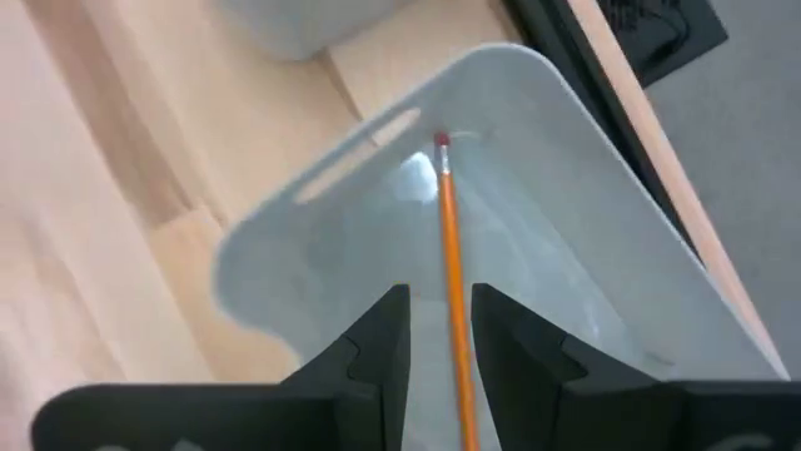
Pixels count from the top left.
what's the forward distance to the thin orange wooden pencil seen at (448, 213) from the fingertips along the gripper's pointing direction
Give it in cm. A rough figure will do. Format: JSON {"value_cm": 10}
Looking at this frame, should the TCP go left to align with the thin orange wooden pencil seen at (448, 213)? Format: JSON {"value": false}
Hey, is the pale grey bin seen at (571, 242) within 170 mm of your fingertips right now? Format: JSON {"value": true}
